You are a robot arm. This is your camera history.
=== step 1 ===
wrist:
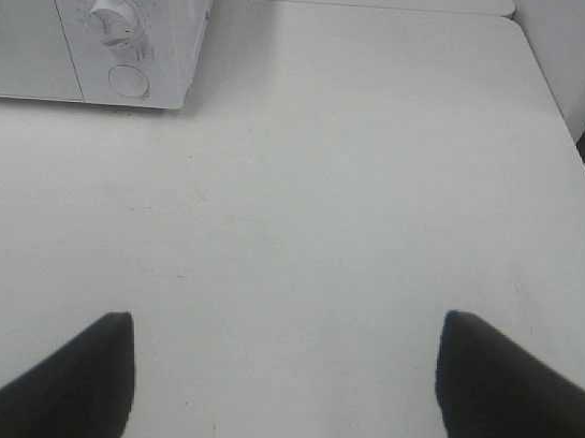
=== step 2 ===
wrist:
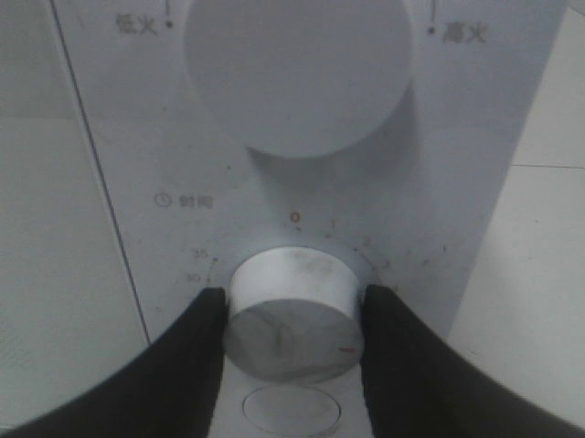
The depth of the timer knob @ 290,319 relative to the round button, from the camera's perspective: closer.
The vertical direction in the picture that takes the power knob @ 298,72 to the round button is down.
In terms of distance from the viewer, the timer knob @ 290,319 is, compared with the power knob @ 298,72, farther.
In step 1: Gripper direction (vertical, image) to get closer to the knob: up.
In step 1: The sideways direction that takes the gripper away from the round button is right.
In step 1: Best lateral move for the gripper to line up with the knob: left.
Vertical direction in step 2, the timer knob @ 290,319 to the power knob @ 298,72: up.
